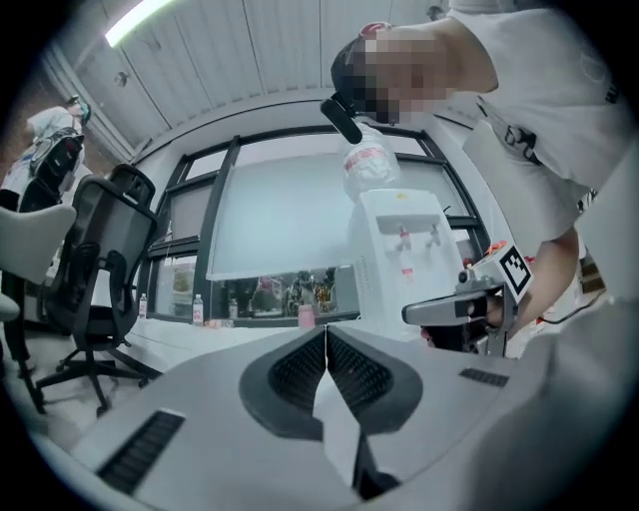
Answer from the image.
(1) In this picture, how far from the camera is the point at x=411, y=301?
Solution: 0.366 meters
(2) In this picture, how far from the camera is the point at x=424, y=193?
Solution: 0.447 meters
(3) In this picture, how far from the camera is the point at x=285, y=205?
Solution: 1.238 meters
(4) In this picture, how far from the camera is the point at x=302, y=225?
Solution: 1.184 meters
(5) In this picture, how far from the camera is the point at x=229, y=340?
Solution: 0.609 meters
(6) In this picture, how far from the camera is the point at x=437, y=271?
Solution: 0.391 meters
